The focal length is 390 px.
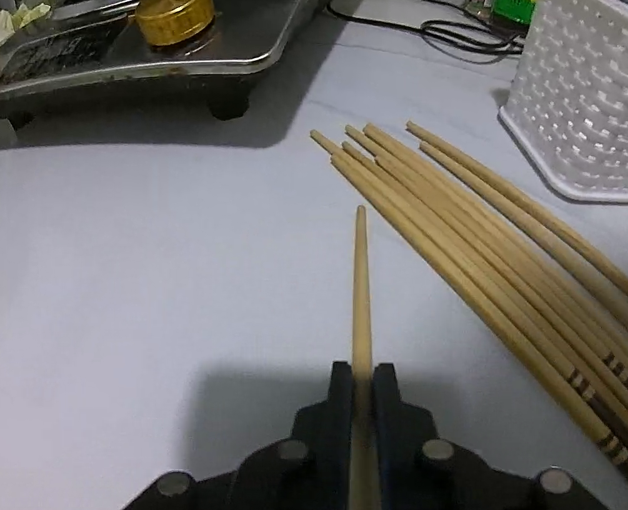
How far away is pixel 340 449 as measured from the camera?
0.253ft

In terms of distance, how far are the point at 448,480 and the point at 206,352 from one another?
0.100 m

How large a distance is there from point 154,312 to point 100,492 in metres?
0.076

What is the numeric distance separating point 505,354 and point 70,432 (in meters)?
0.173

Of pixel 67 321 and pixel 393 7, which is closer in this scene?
pixel 67 321

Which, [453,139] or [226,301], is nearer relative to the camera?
[226,301]

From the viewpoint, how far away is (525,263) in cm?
15.4

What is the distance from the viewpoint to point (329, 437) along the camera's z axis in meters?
0.081

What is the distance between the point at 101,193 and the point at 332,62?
0.686 feet

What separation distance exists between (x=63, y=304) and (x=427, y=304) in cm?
16.3

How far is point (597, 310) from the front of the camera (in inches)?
5.40

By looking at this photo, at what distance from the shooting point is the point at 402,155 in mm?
200

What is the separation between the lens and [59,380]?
127 mm

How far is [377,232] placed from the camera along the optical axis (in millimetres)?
172

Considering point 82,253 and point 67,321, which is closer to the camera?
point 67,321

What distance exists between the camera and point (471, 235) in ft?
0.537

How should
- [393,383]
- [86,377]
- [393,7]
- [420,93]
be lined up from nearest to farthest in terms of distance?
[393,383] → [86,377] → [420,93] → [393,7]

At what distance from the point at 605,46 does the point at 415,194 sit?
0.128 meters

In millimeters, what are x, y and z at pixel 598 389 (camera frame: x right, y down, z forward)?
(110, 52, 113)

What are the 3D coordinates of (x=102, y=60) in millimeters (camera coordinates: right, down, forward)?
(-121, -109, 171)

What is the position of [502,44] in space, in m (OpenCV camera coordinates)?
(0.184, -0.220, 0.315)

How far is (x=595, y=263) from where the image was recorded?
155 millimetres

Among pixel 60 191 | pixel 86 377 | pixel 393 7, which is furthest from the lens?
pixel 393 7
